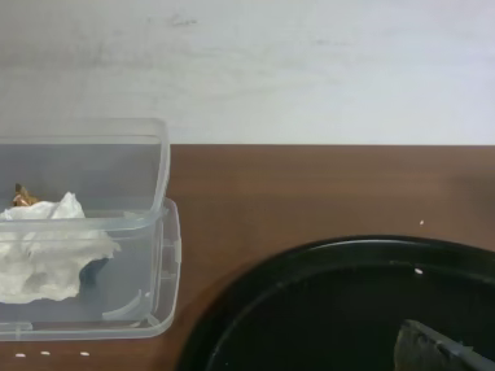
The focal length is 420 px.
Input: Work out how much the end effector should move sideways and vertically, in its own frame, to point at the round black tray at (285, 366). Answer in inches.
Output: The sideways and vertical offset from the gripper's axis to the round black tray at (285, 366) is 2.5 inches to the right and 6.2 inches down.
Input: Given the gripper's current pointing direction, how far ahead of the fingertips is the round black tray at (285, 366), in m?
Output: Along the gripper's pointing direction, the round black tray at (285, 366) lies ahead of the fingertips by 0.134 meters.
